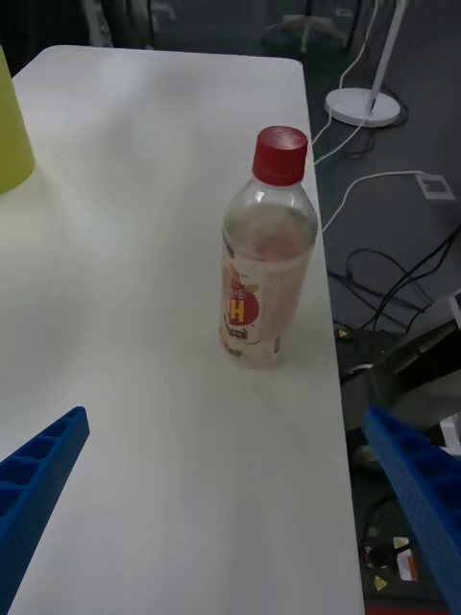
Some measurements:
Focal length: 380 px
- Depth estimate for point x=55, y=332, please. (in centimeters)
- Estimated at 38.1 cm.
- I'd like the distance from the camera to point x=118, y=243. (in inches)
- Roughly 18.4 in.
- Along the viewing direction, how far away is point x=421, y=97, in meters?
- Estimated at 2.477 m.
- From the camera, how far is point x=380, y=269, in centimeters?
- About 150.0 cm.
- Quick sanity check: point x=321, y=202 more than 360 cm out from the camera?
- no
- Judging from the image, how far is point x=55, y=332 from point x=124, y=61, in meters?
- Looks like 0.747 m.
